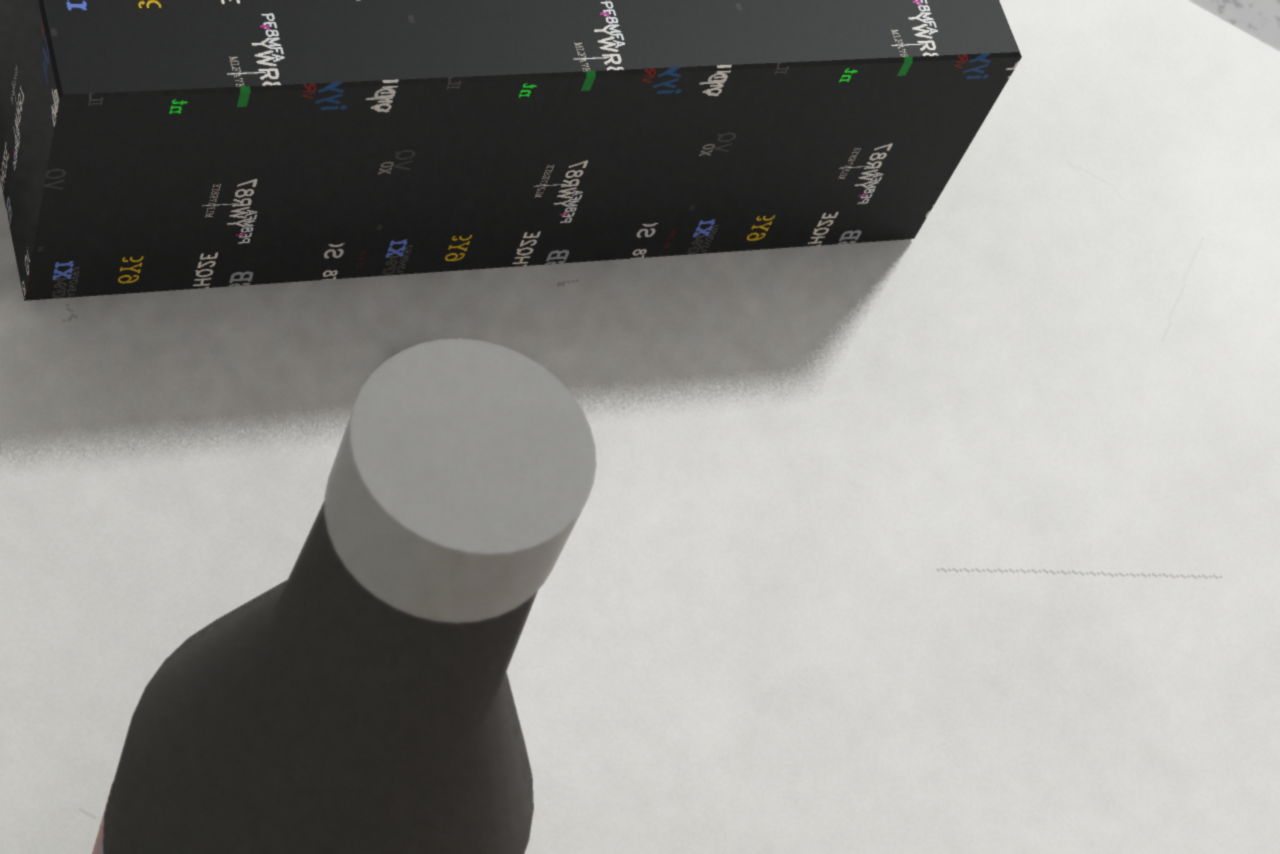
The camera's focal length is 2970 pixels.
More than 40 inches between the camera and the spot at pixel [637, 36]? Write 1 for yes and 0 for no.
0
More than 16 inches between the camera and the spot at pixel [1057, 713]? Write 1 for yes and 0 for no.
1
More than 11 inches between the camera and the spot at pixel [569, 845]? Write 1 for yes and 0 for no.
1
More than 6.2 inches between the camera and the spot at pixel [487, 687]? Write 1 for yes and 0 for no.
1
More than 60 inches between the camera and the spot at pixel [578, 557]? Write 1 for yes and 0 for no.
0
More than 20 inches between the camera and the spot at pixel [871, 81]? Write 1 for yes and 0 for no.
1
